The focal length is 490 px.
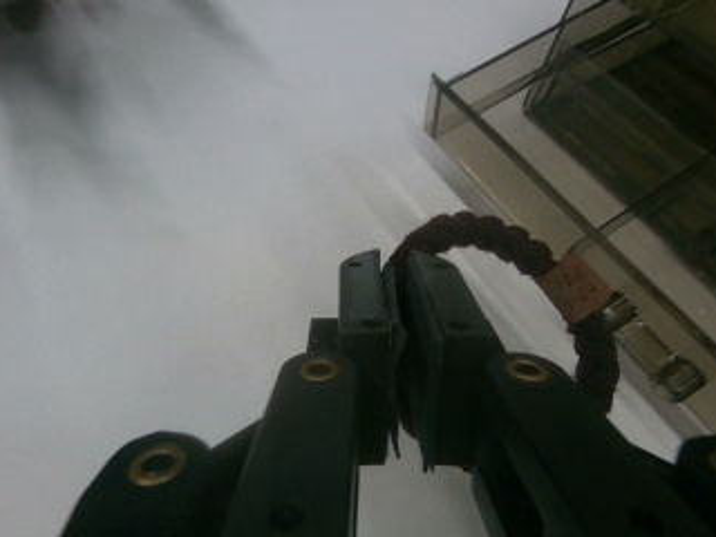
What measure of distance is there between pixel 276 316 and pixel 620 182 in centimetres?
16.7

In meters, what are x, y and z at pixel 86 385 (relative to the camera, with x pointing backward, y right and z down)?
(-0.176, -0.100, 0.043)

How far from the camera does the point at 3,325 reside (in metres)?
0.185

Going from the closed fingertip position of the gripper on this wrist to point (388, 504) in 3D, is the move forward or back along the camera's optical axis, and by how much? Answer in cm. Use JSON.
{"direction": "forward", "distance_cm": 5.0}

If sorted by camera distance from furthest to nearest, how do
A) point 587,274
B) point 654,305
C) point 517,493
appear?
1. point 654,305
2. point 587,274
3. point 517,493

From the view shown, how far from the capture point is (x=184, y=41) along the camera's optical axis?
0.881 ft

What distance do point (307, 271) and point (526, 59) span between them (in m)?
0.125

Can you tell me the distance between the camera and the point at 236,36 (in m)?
0.273

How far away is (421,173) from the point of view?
0.232 metres

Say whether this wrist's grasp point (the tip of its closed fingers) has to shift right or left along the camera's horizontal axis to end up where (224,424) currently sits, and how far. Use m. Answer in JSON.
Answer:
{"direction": "left", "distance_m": 0.054}

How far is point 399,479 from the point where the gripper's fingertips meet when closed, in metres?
0.086

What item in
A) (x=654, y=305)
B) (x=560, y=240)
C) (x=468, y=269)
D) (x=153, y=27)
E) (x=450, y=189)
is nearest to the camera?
(x=654, y=305)

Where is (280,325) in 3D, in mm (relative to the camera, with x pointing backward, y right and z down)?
(-191, -30, 23)

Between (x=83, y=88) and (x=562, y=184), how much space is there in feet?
0.809

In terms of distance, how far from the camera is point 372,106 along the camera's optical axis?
252 millimetres

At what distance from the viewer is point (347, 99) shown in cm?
25.4

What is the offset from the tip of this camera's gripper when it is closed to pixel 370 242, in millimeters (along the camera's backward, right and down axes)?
(-99, -1, -18)

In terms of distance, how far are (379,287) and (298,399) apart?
3.2 cm

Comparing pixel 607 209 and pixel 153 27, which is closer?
pixel 607 209

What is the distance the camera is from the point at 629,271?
0.144m

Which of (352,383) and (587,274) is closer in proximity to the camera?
(352,383)

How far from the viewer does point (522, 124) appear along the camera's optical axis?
0.251m

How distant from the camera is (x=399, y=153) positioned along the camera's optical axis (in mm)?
237

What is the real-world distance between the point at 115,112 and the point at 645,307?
245mm

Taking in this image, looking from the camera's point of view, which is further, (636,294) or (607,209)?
(607,209)

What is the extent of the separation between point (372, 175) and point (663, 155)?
12.2 centimetres

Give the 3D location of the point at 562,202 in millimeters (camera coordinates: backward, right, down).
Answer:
(-154, 64, -21)
